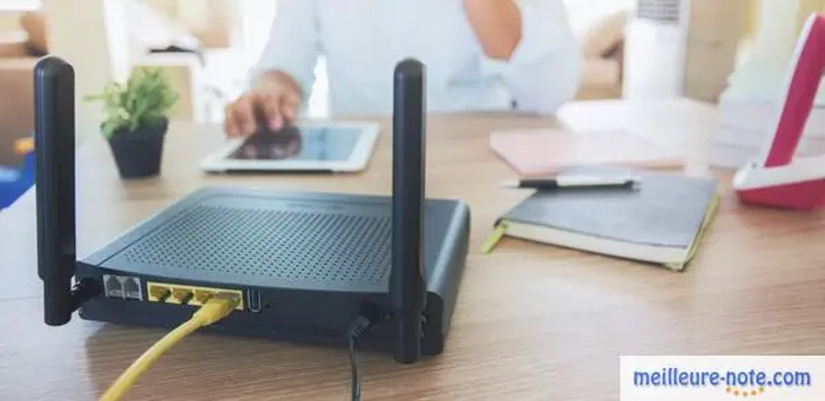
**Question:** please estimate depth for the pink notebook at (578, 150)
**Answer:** Estimated at 1.38 m.

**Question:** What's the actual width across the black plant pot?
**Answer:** 0.07 m, roughly.

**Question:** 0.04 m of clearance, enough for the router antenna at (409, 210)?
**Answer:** Yep.

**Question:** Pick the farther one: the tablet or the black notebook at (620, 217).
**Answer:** The more distant is the tablet.

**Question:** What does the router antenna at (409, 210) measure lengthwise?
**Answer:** around 0.20 m

